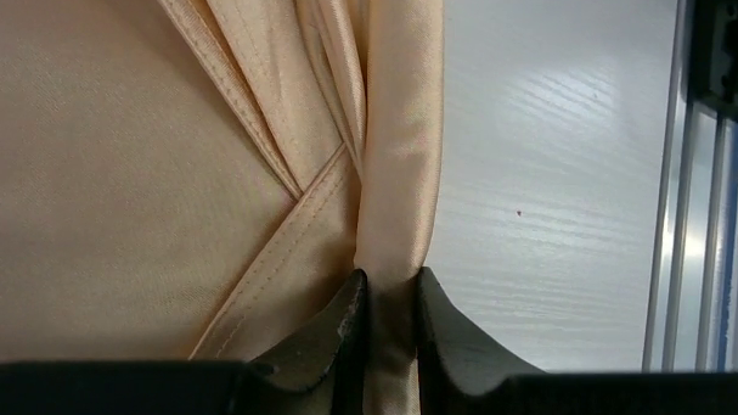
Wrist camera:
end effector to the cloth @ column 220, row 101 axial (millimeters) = 31
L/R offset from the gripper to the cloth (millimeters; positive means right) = -48
